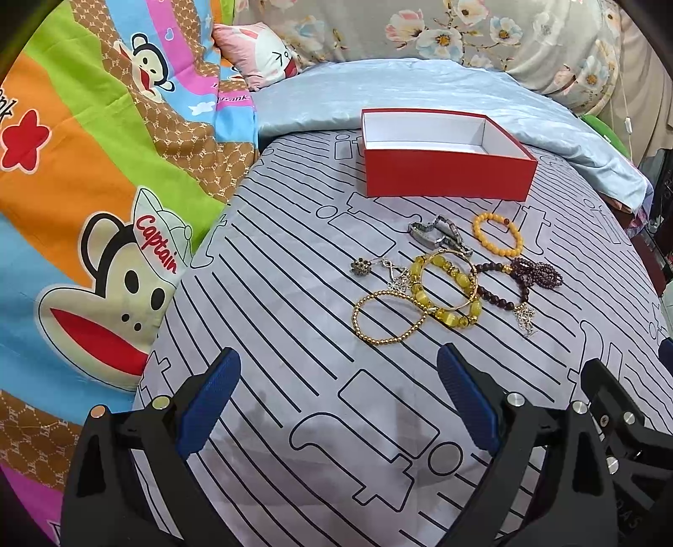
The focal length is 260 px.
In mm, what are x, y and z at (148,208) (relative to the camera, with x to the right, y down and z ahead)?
(-216, -74, 234)

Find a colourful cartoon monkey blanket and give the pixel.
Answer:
(84, 189)

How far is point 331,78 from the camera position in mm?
707

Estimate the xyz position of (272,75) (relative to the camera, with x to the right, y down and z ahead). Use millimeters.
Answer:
(-243, -752, 753)

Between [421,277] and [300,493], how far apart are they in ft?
0.676

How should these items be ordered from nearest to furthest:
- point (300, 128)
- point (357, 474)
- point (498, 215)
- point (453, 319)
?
point (357, 474), point (453, 319), point (498, 215), point (300, 128)

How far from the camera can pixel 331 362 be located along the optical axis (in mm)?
191

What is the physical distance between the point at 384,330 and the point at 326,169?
0.864 feet

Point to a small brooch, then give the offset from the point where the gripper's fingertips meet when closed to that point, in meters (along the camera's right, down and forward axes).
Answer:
[361,268], offset (0.023, -0.039, 0.102)

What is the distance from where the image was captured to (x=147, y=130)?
0.272 meters

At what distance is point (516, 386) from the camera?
0.152 m

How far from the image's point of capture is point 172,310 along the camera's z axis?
23.6 centimetres

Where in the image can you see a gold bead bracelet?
[388, 317]

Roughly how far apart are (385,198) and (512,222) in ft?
0.540

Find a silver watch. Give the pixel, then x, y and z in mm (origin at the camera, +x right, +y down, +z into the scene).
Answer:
(442, 234), at (114, -42, 260)

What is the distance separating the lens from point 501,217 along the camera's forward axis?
255mm

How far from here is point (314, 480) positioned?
13.3 cm

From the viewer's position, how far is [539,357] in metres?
0.162

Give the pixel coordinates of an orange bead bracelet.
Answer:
(498, 234)

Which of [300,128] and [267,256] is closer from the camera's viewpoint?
[267,256]

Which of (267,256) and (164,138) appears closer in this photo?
(267,256)

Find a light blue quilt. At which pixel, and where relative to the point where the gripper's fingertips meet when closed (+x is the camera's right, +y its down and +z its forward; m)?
(420, 92), offset (0.219, -0.504, 0.397)

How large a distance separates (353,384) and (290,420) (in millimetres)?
54
